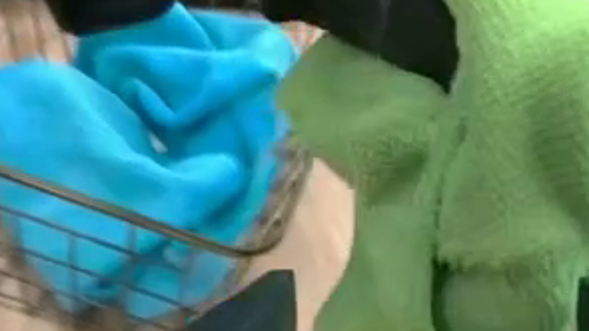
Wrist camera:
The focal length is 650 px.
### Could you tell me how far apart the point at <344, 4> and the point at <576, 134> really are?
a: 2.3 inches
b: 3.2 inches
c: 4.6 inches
b

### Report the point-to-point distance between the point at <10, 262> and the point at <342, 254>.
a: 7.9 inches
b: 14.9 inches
a

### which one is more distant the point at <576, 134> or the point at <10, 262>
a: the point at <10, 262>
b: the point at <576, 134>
a

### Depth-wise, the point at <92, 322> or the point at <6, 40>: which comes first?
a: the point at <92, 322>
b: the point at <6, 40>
a

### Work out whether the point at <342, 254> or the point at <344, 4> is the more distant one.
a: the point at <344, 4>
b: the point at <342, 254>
b

